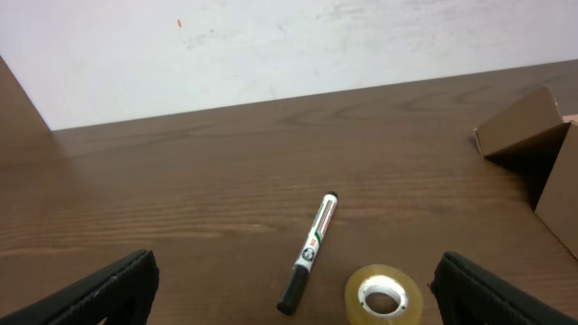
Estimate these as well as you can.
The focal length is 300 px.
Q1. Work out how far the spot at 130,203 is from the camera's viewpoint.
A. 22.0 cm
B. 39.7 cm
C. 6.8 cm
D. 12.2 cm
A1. B

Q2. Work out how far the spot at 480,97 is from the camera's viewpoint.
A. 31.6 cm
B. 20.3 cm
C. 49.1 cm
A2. C

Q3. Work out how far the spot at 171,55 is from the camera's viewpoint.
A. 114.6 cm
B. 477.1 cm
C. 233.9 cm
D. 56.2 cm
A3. D

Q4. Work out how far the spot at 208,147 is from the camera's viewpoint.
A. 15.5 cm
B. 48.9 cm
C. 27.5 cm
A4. B

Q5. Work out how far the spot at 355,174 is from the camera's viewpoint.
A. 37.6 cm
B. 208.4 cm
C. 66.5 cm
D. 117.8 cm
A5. A

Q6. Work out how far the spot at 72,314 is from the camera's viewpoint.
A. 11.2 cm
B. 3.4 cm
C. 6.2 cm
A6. C

